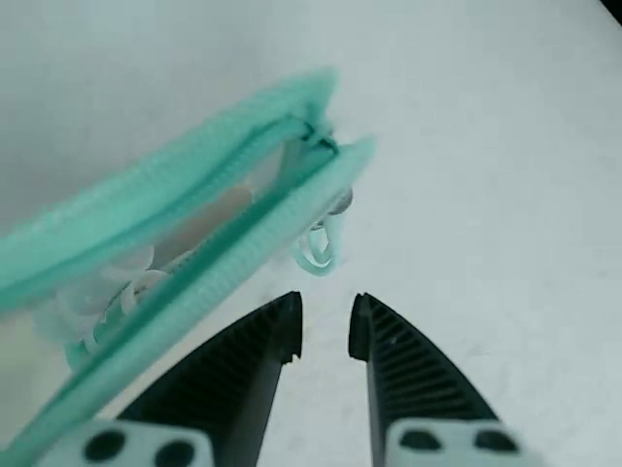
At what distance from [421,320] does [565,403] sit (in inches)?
4.16

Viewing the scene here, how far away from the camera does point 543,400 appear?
0.909 ft

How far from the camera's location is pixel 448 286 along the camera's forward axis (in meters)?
0.280

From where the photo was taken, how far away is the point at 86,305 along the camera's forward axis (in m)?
0.229

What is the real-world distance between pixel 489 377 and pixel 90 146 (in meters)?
0.286

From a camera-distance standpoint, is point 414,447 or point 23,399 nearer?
point 414,447

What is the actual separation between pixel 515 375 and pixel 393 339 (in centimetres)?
21.2

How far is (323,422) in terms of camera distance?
26.5 centimetres

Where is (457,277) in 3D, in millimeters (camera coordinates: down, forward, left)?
(32, 281, -96)

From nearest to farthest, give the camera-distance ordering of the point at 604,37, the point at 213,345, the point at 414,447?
the point at 414,447, the point at 213,345, the point at 604,37

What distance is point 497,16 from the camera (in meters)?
0.316

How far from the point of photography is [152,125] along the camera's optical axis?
11.16 inches

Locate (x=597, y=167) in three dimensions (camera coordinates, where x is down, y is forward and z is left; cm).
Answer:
(-4.1, 30.0, -19.7)

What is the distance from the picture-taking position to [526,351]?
280mm

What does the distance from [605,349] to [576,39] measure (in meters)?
0.214

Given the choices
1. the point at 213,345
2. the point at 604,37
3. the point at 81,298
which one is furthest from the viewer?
the point at 604,37

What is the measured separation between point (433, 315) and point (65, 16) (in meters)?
0.304

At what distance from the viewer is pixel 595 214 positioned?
0.967 ft

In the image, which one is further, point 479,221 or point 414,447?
point 479,221

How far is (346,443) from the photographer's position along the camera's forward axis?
0.264 metres

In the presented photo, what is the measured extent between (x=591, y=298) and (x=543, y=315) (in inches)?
1.35

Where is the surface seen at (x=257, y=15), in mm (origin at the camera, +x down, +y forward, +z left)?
(-146, 304, 34)

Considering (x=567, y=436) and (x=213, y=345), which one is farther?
(x=567, y=436)
